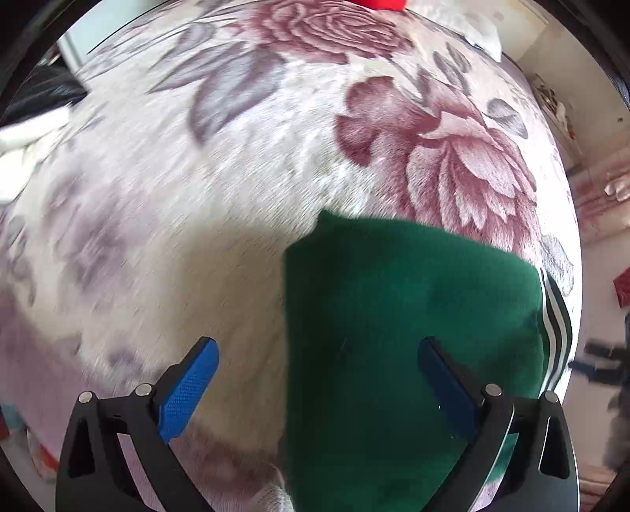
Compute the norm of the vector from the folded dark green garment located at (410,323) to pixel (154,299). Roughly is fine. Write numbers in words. twenty centimetres
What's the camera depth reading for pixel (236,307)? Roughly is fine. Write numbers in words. twenty centimetres
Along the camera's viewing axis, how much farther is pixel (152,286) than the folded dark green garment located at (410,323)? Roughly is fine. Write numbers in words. seven centimetres
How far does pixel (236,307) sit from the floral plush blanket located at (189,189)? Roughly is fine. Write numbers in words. twelve centimetres
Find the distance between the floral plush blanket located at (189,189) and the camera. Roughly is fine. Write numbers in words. twenty centimetres
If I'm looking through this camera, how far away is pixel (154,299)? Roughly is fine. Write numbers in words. eighteen centimetres
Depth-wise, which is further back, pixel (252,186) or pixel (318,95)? pixel (318,95)
